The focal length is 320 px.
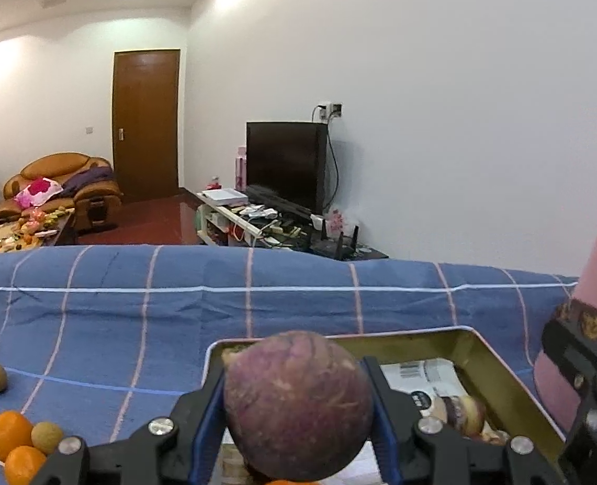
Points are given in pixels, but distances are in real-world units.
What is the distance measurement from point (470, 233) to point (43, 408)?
1.204 metres

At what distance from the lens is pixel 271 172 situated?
1.852m

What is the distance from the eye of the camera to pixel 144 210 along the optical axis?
362.4 cm

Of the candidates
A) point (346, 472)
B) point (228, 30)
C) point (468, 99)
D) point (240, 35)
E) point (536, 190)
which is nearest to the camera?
point (346, 472)

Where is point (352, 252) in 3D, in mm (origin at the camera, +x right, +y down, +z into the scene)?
(230, 40, 1349)

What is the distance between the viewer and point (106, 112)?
333.4 centimetres

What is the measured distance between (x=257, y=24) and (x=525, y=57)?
2023 millimetres

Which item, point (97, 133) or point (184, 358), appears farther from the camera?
point (97, 133)

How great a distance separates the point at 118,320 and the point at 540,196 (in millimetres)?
1087

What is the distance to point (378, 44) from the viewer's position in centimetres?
123.8

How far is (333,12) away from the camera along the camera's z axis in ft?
4.653

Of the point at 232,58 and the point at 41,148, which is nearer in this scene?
the point at 232,58

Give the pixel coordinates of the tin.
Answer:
(504, 371)

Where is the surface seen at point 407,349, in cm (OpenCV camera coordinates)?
(8.4, 8.0, 22.5)

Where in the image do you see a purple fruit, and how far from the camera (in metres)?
[297, 405], 0.071 metres

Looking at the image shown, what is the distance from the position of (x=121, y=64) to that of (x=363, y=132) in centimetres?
364.7

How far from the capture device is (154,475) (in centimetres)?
5.0

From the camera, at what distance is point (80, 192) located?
8.611 feet

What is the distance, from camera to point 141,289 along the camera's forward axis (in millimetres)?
254
